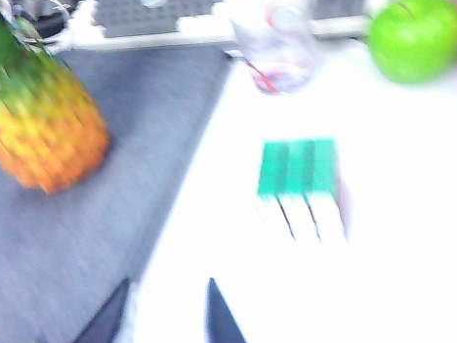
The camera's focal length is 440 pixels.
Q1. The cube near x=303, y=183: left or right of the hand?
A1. right

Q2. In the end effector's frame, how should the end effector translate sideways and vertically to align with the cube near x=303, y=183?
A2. right: 69 mm / down: 121 mm

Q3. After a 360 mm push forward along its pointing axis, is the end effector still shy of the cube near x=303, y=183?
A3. nope

